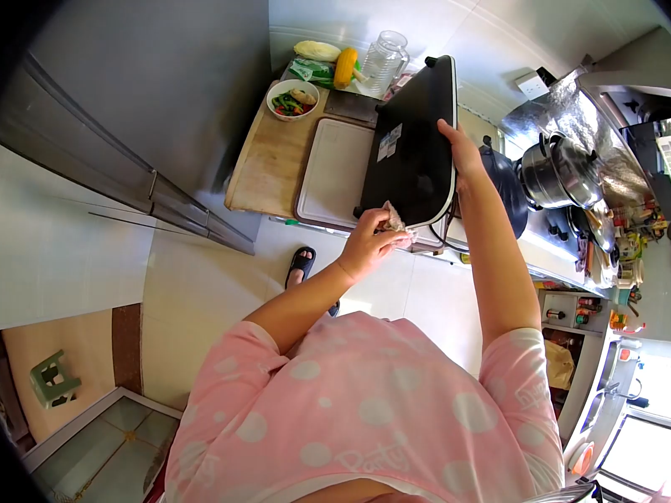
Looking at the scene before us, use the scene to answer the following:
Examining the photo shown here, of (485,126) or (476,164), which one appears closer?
(476,164)

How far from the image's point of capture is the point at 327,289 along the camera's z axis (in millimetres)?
442

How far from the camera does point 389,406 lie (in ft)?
0.740

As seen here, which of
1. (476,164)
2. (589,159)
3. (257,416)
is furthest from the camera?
(589,159)

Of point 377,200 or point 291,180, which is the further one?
point 291,180

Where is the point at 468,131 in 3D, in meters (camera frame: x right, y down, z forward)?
(0.468, -0.440, 0.763)

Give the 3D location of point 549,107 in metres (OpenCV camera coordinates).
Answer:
(0.737, -0.529, 0.561)

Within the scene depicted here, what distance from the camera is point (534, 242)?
825mm

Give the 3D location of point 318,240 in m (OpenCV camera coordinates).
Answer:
(-0.093, -0.059, 1.371)

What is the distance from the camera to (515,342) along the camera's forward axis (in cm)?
25.8

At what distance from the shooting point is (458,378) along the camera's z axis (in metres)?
0.247

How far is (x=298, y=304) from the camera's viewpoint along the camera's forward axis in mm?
420

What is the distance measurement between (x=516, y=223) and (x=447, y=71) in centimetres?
51.2

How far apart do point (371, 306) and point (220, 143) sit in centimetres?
129.8

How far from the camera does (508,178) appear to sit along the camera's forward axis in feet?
2.135

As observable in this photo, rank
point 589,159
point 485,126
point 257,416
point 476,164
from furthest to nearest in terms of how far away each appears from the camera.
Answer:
point 485,126
point 589,159
point 476,164
point 257,416

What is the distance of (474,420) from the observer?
190 millimetres

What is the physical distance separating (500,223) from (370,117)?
21.03 inches

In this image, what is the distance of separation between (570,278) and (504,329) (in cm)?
98.6

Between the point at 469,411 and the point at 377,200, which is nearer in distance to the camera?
the point at 469,411

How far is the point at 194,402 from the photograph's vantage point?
0.741ft

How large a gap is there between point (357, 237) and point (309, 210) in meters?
0.197

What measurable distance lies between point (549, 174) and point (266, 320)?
3.084 ft
